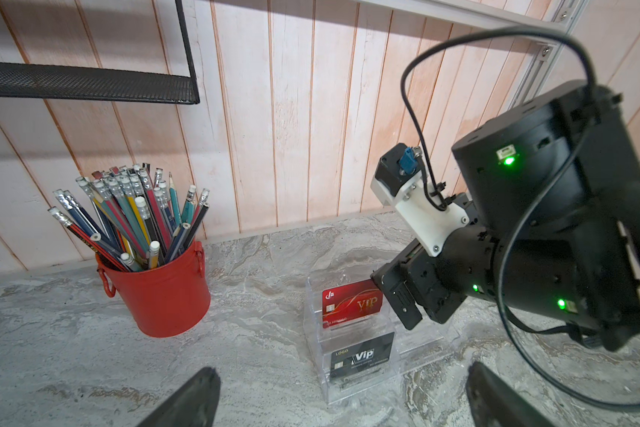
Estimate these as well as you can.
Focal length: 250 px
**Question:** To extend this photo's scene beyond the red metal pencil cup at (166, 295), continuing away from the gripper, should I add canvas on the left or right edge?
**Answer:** left

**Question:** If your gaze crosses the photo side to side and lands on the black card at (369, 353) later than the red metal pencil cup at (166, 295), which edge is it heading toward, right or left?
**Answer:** right

